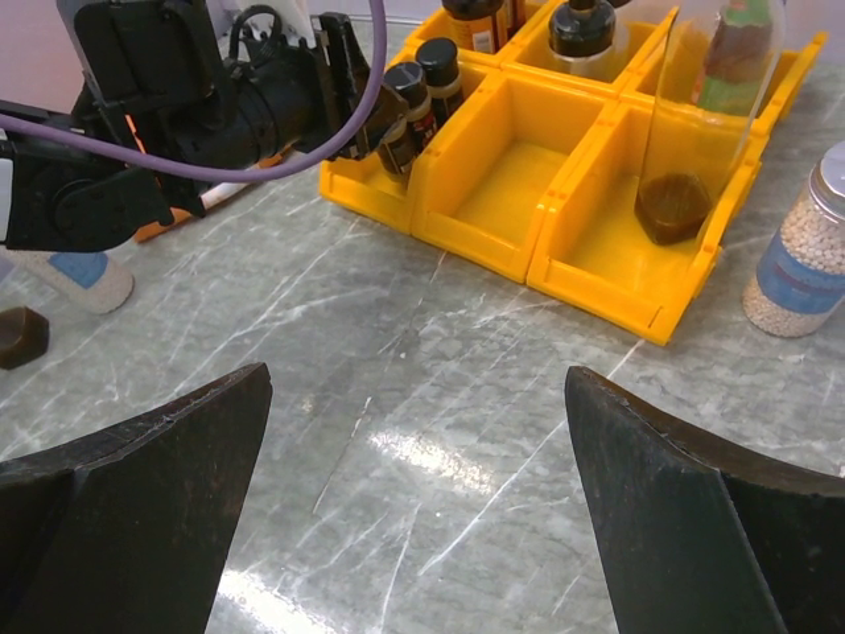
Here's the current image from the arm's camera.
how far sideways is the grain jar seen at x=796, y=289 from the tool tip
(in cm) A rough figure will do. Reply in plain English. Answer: Around 25 cm right.
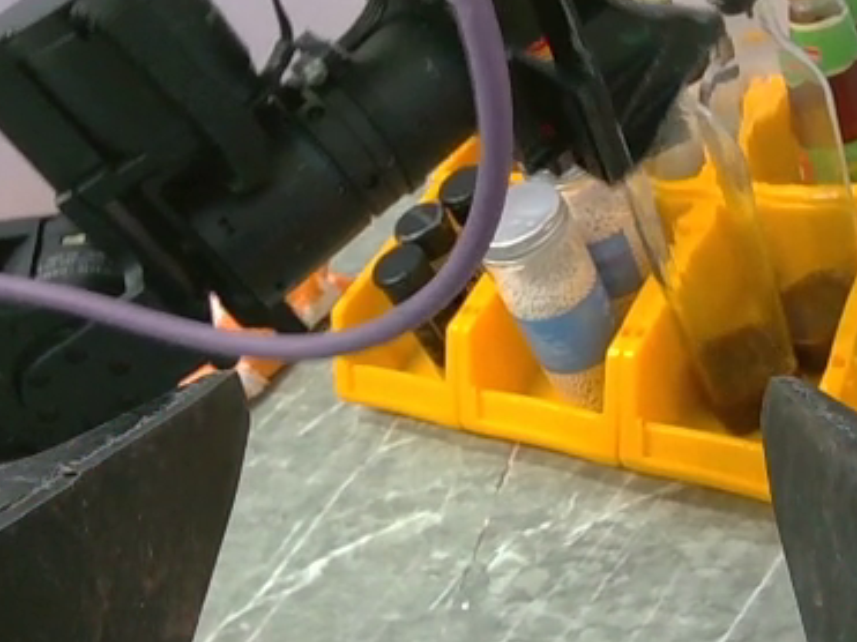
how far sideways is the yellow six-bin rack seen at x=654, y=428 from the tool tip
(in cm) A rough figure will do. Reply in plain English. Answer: Around 7 cm right.
